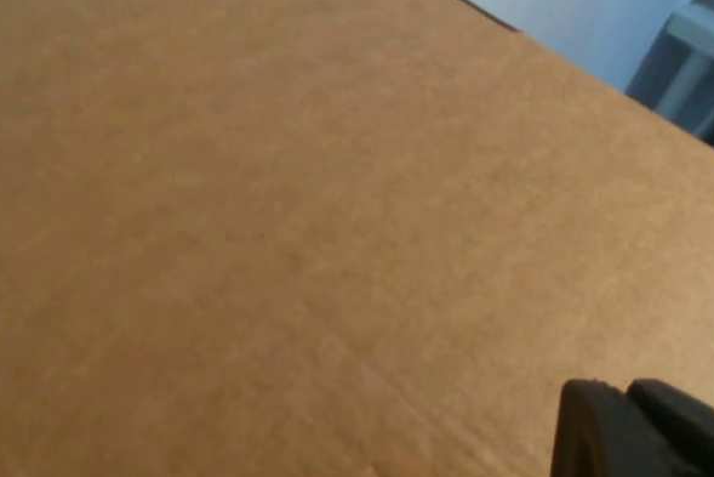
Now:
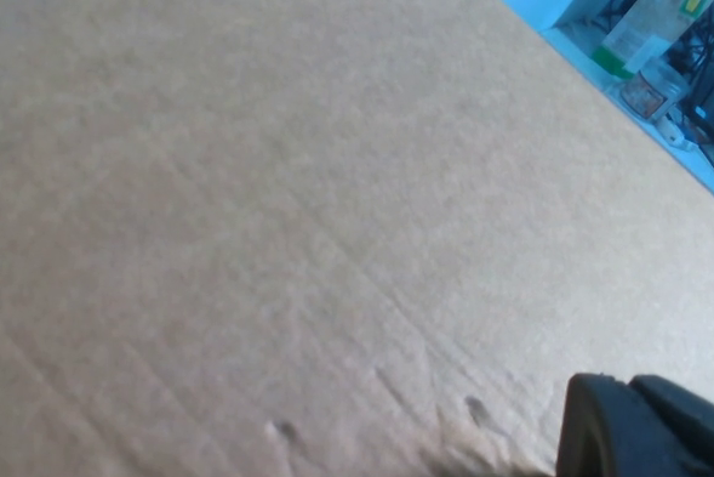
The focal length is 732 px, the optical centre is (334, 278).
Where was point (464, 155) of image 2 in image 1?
[493, 227]
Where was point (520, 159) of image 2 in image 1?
[560, 216]
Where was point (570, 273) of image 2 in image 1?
[611, 330]
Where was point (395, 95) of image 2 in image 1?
[420, 181]
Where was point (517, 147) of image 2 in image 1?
[557, 204]
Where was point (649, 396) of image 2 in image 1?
on the gripper
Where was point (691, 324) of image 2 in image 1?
out of view
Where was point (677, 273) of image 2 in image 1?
out of view
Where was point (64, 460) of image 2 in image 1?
out of view
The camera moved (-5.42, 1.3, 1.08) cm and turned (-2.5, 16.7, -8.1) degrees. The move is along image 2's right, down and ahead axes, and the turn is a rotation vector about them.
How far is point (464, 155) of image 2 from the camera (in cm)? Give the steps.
Same point in image 1: (493, 227)
Lens distortion: small
Without the rotation = (493, 227) rotated by (2.5, -16.7, 8.1) degrees = (286, 204)
Shift in x = 286 - 464 = -178 px
Pixels from centre = 286 - 334 = -48 px
Depth = (focal length × move right - pixels from centre × move ahead) / shift = (732 × (-5.42) - (-48) × 1.08) / (-178) = (-3967.44 - (-51.84)) / (-178) = -3915.6 / (-178) = 22.0 cm
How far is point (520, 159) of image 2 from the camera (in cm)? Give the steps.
Same point in image 1: (560, 216)
Lens distortion: small
Without the rotation = (560, 216) rotated by (2.5, -16.7, 8.1) degrees = (349, 204)
Shift in x = 349 - 520 = -171 px
Pixels from centre = 349 - 334 = 15 px
Depth = (focal length × move right - pixels from centre × move ahead) / shift = (732 × (-5.42) - 15 × 1.08) / (-171) = (-3967.44 - 16.2) / (-171) = -3983.64 / (-171) = 23.3 cm
